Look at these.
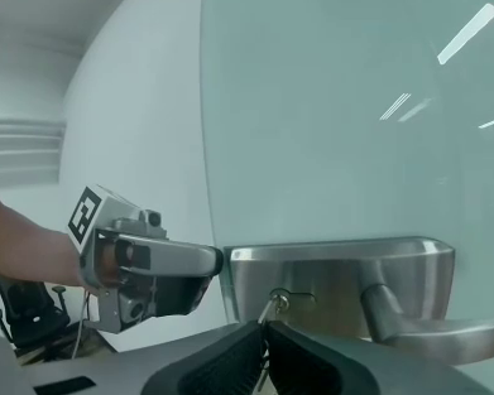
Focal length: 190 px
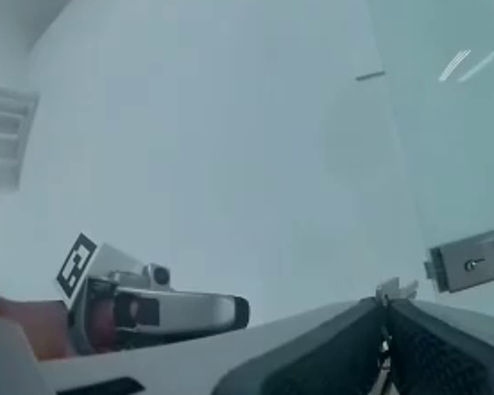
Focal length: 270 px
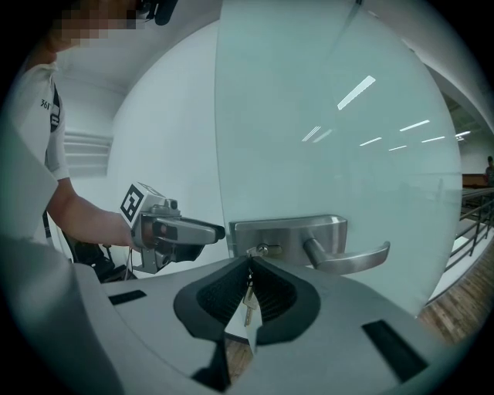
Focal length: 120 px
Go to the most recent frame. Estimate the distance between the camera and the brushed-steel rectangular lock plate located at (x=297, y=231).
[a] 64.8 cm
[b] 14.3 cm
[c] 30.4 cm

[b]

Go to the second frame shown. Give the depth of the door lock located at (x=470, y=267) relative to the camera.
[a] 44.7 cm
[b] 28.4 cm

[b]

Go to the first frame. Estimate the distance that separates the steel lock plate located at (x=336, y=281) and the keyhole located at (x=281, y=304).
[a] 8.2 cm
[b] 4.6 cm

[b]

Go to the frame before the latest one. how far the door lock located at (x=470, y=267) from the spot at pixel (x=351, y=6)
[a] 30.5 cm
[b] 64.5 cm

[b]

